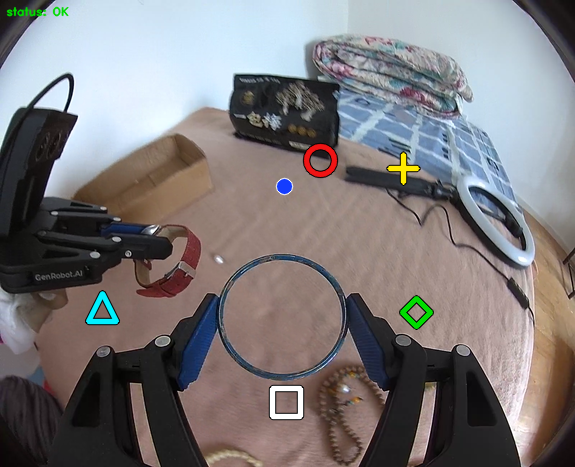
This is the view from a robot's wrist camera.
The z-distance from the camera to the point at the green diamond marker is 209 mm.
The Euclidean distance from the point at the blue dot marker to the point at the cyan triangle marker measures 329 mm.
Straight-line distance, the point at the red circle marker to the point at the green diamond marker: 311 mm.
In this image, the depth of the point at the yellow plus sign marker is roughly 381 mm.
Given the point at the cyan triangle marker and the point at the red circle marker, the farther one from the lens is the point at the red circle marker.
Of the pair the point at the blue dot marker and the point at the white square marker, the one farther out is the point at the blue dot marker.
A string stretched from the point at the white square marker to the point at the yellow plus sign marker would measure 436 mm.
